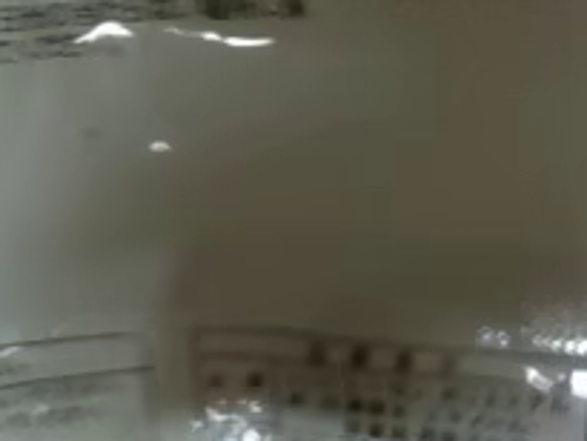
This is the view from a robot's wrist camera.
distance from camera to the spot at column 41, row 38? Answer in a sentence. The camera sees the spot at column 41, row 38 at a depth of 0.098 metres.
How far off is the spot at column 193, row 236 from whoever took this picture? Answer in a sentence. The distance between the lens and the spot at column 193, row 236 is 0.104 metres.
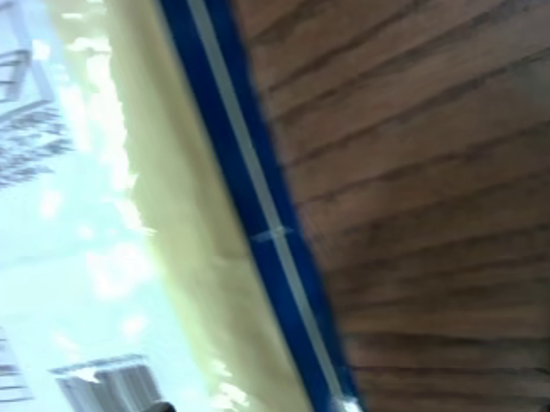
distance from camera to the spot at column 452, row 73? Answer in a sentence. The camera sees the spot at column 452, row 73 at a depth of 0.089 metres.
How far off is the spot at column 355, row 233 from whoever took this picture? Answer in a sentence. The distance between the lens and the spot at column 355, row 233 is 0.113 metres.
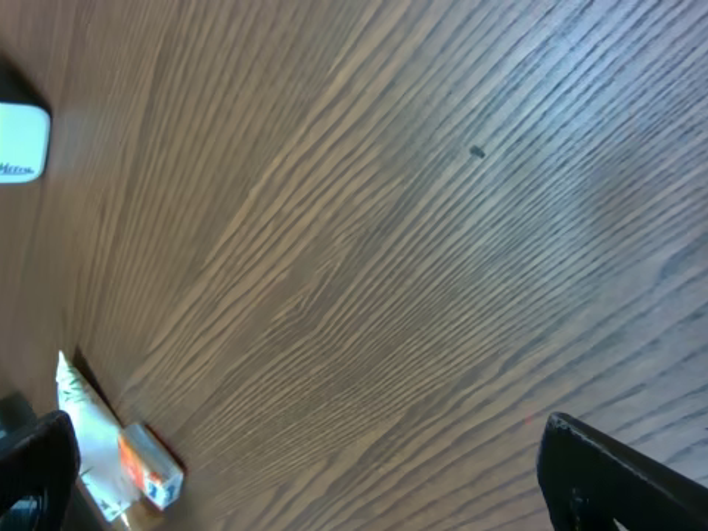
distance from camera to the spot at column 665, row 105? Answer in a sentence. The camera sees the spot at column 665, row 105 at a depth of 0.178 metres.
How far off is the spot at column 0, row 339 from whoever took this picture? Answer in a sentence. The distance between the lens and the spot at column 0, row 339 is 0.676 metres.
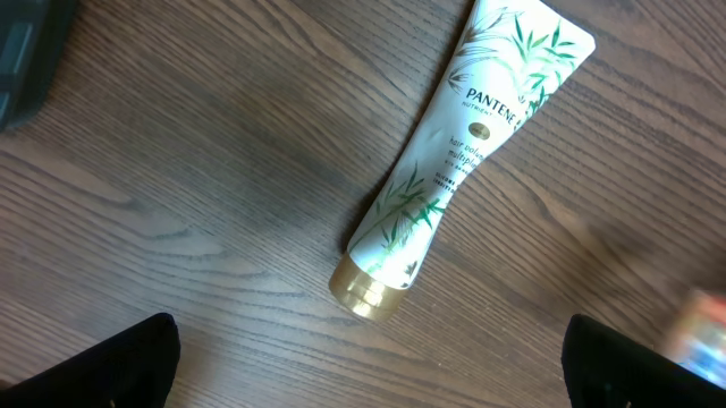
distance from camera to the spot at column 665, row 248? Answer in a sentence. The camera sees the spot at column 665, row 248 at a depth of 0.284 metres.
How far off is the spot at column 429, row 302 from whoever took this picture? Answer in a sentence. The distance between the lens and the spot at column 429, row 302 is 0.288 metres.
